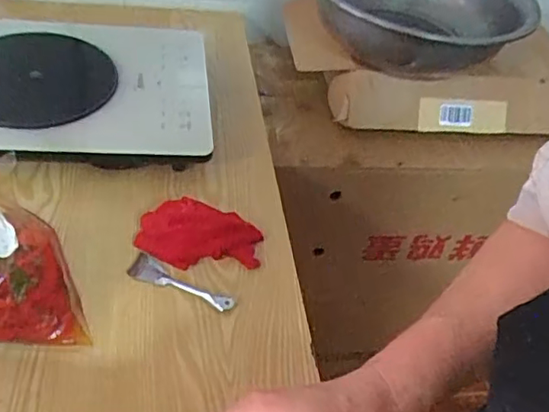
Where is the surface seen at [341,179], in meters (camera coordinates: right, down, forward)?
(0.100, -0.039, 0.872)

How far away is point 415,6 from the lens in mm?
1040

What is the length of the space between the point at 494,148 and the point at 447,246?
0.20 m

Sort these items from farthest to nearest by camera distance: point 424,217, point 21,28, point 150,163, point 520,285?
point 424,217, point 21,28, point 150,163, point 520,285

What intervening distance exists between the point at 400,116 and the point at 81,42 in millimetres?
485

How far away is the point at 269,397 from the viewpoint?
1.132 feet

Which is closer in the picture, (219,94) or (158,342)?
(158,342)

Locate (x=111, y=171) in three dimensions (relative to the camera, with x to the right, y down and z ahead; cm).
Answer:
(-19.6, -4.2, 69.0)

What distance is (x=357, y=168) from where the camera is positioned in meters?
0.87

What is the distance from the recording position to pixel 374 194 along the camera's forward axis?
913 mm

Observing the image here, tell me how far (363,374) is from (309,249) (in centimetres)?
61.5

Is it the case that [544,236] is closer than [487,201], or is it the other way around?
[544,236]

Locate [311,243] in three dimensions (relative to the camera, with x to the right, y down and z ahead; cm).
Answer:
(6.1, 6.2, 96.7)

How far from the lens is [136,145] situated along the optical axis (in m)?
0.68

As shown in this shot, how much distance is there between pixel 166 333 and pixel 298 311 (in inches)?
5.60

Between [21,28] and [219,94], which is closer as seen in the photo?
[21,28]

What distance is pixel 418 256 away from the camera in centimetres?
105.1

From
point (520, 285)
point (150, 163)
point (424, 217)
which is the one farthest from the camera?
point (424, 217)

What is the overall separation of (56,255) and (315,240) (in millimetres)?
500

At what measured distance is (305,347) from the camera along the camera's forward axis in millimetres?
601

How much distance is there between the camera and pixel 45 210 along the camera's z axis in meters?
0.64

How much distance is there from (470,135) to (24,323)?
713 millimetres

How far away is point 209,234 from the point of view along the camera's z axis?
635mm
